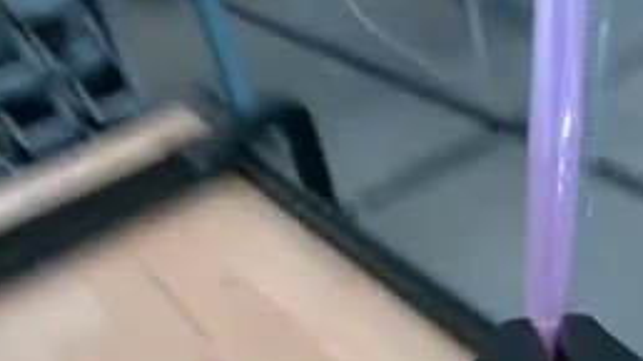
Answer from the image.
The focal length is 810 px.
Can the camera see the thin pale-pink utensil right now? yes
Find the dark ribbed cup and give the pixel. dark ribbed cup not visible
I'm checking: the spot at pixel <372, 212> further than 3.6 feet from the camera? yes
